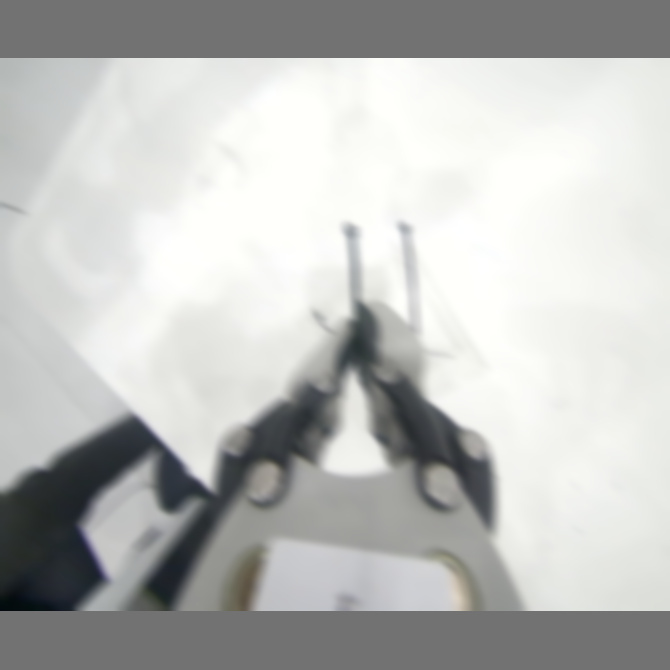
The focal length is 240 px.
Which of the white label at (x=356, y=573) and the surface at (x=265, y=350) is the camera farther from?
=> the surface at (x=265, y=350)
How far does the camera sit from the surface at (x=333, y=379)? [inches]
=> about 3.4 inches
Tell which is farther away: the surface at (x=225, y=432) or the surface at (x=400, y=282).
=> the surface at (x=225, y=432)
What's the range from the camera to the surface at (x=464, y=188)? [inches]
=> about 6.8 inches
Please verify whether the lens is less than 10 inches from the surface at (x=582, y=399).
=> yes
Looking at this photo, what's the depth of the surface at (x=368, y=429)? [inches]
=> about 7.9 inches
